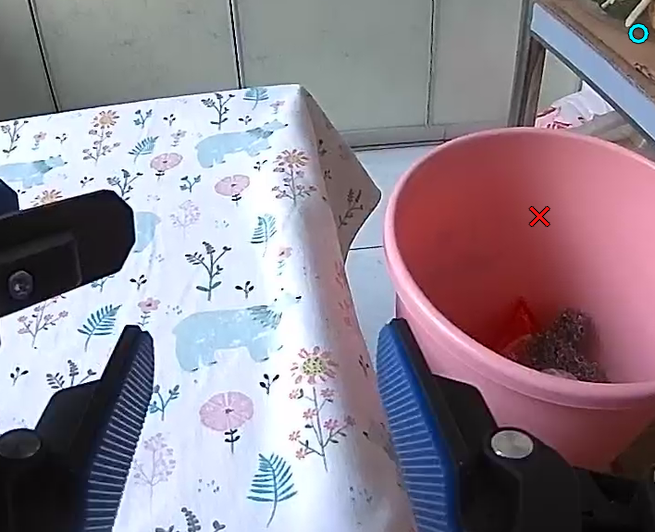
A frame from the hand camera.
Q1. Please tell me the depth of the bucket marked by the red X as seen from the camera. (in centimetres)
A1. 42.0

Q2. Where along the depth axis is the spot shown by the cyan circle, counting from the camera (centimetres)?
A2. 46.2

